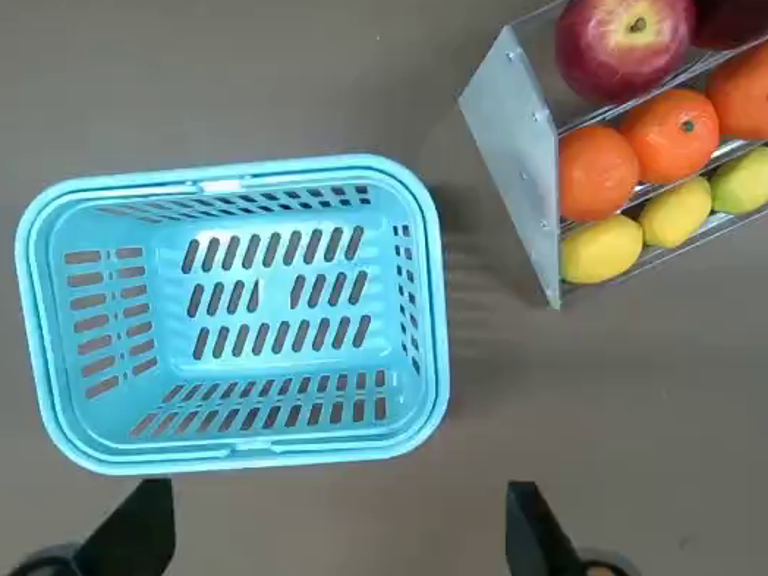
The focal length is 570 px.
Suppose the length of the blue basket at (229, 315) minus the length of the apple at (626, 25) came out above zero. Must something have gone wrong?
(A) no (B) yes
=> A
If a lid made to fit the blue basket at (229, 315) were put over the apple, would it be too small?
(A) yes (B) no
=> B
